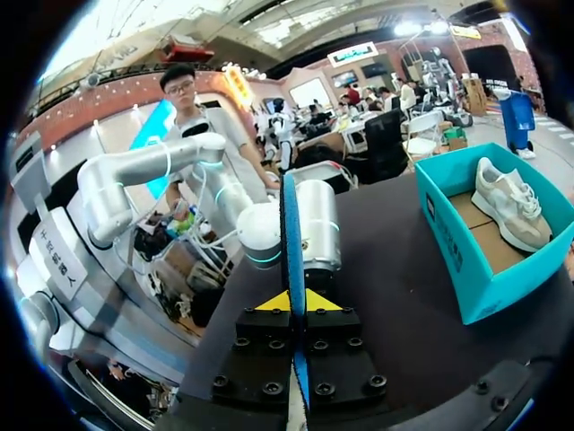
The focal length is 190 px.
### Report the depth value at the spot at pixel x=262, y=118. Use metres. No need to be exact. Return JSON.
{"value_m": 3.9}

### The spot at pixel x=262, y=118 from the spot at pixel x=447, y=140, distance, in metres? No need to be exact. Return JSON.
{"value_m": 3.8}

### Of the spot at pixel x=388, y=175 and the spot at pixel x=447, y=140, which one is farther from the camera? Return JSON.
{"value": "spot at pixel x=447, y=140"}

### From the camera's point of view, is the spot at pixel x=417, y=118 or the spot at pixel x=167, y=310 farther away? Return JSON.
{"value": "spot at pixel x=167, y=310"}

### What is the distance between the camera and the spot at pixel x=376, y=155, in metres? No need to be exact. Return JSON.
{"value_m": 1.4}

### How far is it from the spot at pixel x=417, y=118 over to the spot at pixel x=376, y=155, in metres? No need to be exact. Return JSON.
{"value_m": 0.6}

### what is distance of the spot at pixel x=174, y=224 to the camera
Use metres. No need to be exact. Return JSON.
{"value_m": 1.7}

